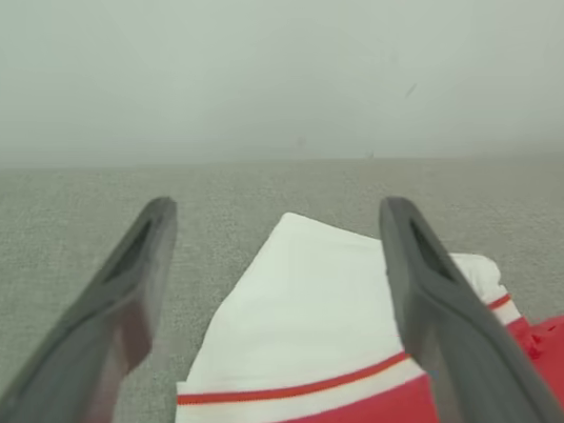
Query: nearer the camera? the point at (39, 154) or the point at (417, 340)
Result: the point at (417, 340)
Query: nearer the camera? the point at (330, 291) or the point at (164, 152)
Result: the point at (330, 291)
Query: nearer the camera? the point at (68, 150) or the point at (436, 336)
Result: the point at (436, 336)
Query: Could you work out the distance between the point at (330, 291) and the point at (164, 152)?
Result: 28.4 centimeters
Query: Find the depth of the point at (280, 86).
Result: 48.6 centimeters
Query: Kindly provide the distance between the point at (417, 340) and the point at (280, 86).
Result: 42.5 centimeters
Query: how far apart the point at (39, 154) and the point at (68, 150)
Result: 2.6 centimeters
